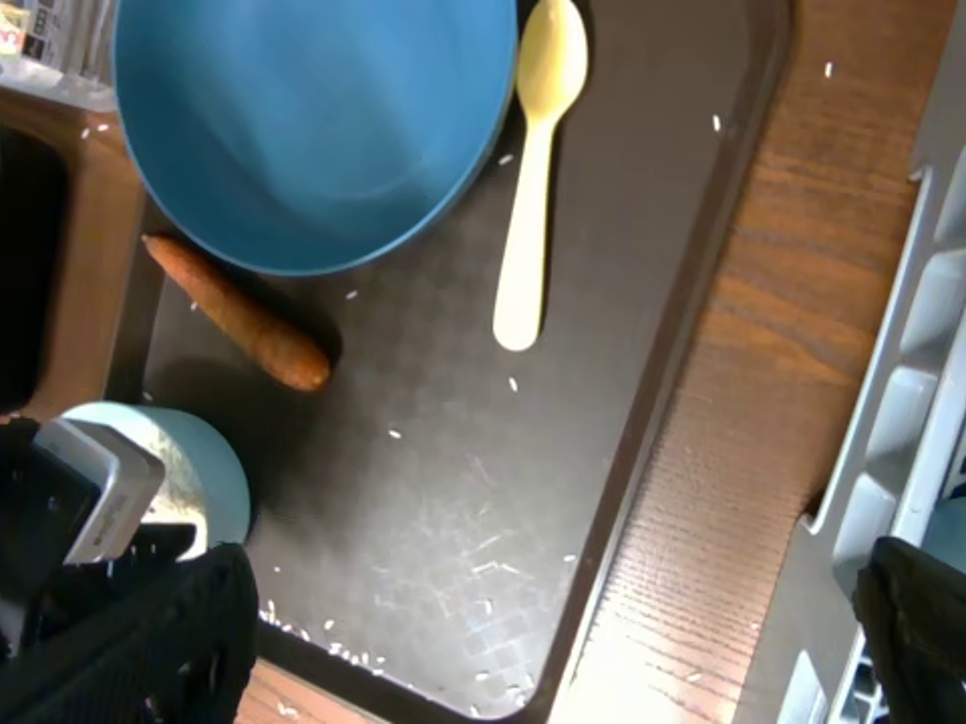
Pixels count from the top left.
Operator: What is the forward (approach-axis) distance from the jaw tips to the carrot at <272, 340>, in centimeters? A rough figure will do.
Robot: 23 cm
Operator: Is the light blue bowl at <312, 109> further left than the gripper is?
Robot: Yep
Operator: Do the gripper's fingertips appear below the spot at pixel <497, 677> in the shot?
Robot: Nope
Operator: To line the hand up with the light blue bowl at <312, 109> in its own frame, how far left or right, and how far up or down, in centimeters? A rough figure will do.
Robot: Left 12 cm, then up 5 cm
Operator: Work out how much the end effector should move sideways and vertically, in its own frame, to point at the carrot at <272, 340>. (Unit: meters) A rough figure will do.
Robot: Left 0.14 m, then down 0.06 m
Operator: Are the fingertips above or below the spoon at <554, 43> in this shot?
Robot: Below
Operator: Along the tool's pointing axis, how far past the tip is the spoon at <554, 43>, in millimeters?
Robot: 256 mm
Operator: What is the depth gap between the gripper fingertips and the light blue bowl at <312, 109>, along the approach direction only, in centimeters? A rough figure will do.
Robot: 29 cm
